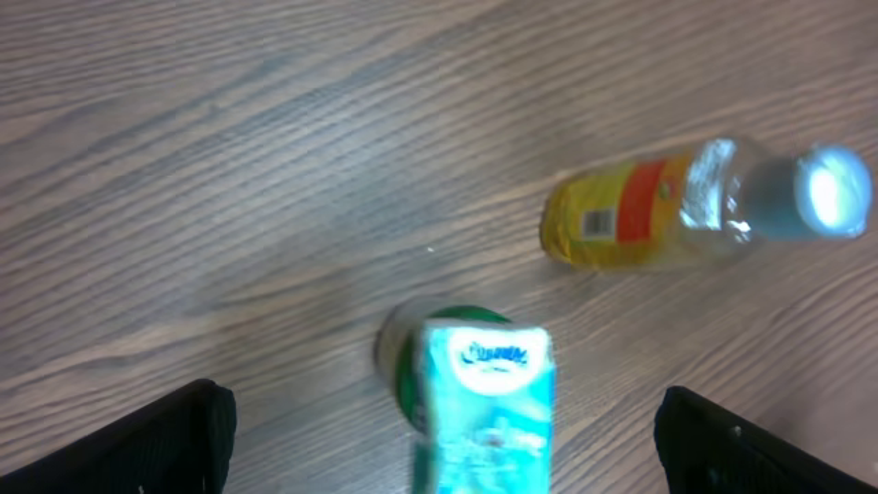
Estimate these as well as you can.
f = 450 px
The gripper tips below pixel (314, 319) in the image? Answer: Yes
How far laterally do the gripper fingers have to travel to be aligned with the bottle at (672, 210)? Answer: Right by 101 mm
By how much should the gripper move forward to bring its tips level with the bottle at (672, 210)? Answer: 109 mm
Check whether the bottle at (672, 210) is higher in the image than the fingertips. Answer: Yes
